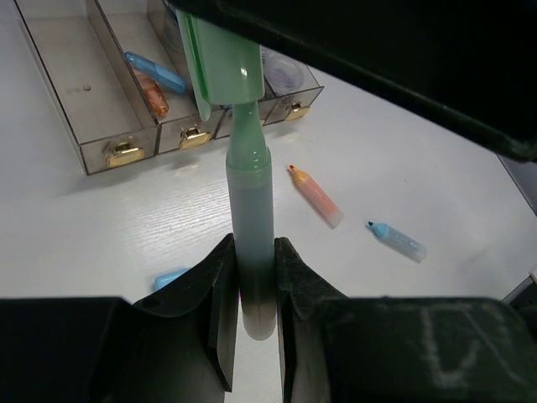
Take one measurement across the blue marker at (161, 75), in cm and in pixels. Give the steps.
Physical span ≈ 8.2 cm
Endpoints: (125, 55), (186, 89)
Span in the image = sqrt((186 - 125)^2 + (89 - 55)^2) = 70 px
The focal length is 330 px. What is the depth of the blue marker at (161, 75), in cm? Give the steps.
Depth = focal length * physical span / span in the image = 330 * 8.2 / 70 = 38.7 cm
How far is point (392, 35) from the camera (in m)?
0.063
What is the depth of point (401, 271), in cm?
46.8
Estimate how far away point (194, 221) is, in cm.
38.2
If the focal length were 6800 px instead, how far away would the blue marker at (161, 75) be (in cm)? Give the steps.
Depth = focal length * physical span / span in the image = 6800 * 8.2 / 70 = 796.6 cm
